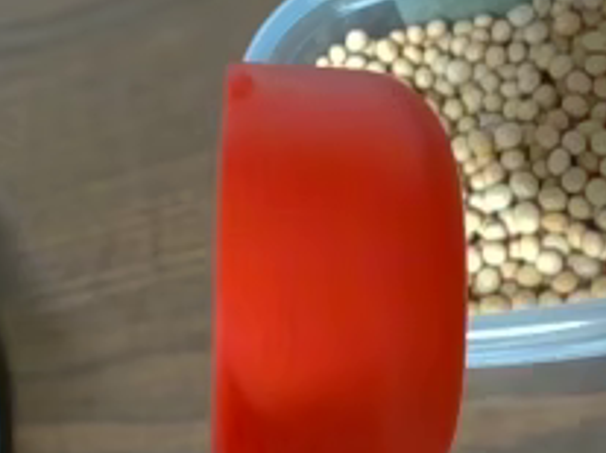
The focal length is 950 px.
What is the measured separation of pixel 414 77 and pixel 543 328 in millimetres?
91

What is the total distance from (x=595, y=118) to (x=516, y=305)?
5.5 cm

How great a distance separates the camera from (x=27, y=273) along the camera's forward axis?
1.253 feet

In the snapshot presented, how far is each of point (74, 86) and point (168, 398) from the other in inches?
5.70

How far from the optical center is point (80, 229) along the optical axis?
37.8 centimetres

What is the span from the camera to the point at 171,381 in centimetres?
34.5

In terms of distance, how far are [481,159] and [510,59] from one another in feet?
0.103

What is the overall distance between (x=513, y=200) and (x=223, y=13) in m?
0.168

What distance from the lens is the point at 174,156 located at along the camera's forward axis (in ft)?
1.222

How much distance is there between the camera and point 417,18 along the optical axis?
290 mm

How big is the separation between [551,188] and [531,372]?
2.72 inches

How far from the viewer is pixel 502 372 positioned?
0.305 meters

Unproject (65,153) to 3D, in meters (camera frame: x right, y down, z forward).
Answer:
(-0.100, -0.031, 0.393)

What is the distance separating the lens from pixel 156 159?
375 mm

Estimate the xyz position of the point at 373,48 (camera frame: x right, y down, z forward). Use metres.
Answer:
(0.020, -0.053, 0.292)

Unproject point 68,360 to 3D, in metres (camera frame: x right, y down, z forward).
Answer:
(-0.092, 0.053, 0.362)

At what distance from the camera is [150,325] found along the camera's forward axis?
0.355 meters

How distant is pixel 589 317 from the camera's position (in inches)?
9.11
